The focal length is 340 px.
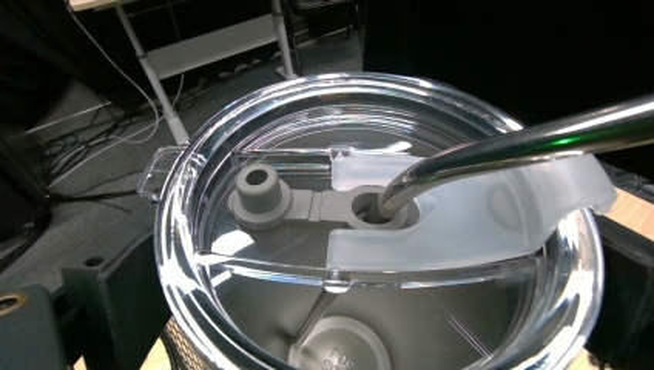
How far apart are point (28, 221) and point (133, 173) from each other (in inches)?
17.12

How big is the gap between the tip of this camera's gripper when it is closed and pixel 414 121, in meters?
0.039

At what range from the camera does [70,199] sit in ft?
5.001

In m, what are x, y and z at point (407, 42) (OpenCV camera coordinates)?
(0.310, -0.549, 1.280)

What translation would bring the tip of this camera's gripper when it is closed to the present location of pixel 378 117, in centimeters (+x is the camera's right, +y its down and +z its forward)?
(0.9, -3.2, 1.0)

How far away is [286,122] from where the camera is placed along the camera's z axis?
0.384 feet

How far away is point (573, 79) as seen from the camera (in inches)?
32.08

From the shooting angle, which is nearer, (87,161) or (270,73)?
(87,161)

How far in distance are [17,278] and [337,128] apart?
1.656 metres

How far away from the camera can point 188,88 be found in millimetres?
2095

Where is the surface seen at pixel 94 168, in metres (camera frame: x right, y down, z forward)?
(-1.171, -0.083, 1.675)

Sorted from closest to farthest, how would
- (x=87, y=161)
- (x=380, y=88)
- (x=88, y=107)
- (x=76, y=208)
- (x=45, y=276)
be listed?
(x=380, y=88) < (x=45, y=276) < (x=76, y=208) < (x=87, y=161) < (x=88, y=107)

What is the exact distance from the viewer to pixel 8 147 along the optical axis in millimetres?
1268

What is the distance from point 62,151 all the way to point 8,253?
0.701 metres

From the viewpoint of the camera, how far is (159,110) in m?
1.971

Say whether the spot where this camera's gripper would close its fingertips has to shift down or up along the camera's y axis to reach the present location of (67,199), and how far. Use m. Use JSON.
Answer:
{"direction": "down", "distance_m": 0.059}

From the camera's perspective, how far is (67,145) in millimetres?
1842

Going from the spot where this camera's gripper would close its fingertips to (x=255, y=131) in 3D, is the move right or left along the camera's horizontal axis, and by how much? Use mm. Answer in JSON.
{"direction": "left", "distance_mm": 33}

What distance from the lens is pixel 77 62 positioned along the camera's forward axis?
5.510 feet

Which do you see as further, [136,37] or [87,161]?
[87,161]

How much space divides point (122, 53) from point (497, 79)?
5.654 ft

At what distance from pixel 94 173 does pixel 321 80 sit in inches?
75.39

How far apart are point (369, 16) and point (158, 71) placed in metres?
1.109

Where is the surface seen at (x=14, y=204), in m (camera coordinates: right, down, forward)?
(-1.198, 0.073, 1.274)

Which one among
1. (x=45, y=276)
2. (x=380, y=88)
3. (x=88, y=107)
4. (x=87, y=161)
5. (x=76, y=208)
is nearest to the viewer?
(x=380, y=88)

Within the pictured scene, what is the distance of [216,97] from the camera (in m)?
2.072

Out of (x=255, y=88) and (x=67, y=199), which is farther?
(x=255, y=88)
